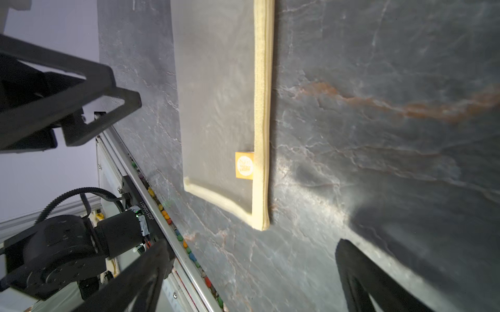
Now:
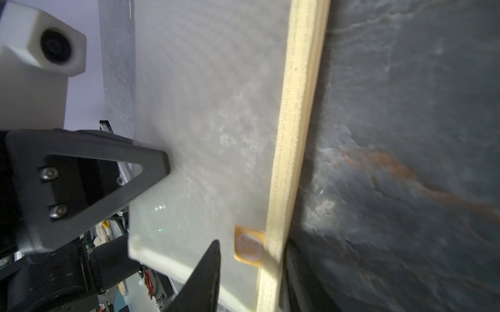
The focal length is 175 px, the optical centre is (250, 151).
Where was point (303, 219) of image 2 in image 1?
[279, 142]
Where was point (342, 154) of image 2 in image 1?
[300, 88]
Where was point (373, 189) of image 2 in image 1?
[318, 107]
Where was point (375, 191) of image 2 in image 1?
[319, 108]
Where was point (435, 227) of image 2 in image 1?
[349, 120]
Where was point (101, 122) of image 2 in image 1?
[96, 112]
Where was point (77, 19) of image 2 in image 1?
[76, 12]
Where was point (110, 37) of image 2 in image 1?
[110, 28]
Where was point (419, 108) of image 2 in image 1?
[338, 50]
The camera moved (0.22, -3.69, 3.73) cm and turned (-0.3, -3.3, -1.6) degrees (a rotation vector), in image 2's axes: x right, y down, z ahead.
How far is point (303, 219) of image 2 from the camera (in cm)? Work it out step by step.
In image 1: (279, 142)
Lens distortion: small
Corrected for the turn = (279, 142) rotated by (0.3, 3.3, 1.6) degrees = (290, 142)
Shift in y = 142 - 219 = -77 px
Pixels from centre = 142 - 151 = -9 px
Depth = (focal length * move down - pixels from centre * move ahead) / shift = (175 * (-3.69) - (-9) * 3.73) / (-77) = (-645.75 - (-33.57)) / (-77) = -612.18 / (-77) = 8.0 cm
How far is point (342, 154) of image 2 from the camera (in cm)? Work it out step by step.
In image 1: (300, 88)
Lens distortion: small
Corrected for the turn = (300, 88) rotated by (0.3, 3.3, 1.6) degrees = (313, 87)
Shift in y = 87 - 154 = -67 px
Pixels from centre = 87 - 151 = -64 px
Depth = (focal length * move down - pixels from centre * move ahead) / shift = (175 * (-3.69) - (-64) * 3.73) / (-67) = (-645.75 - (-238.72)) / (-67) = -407.03 / (-67) = 6.1 cm
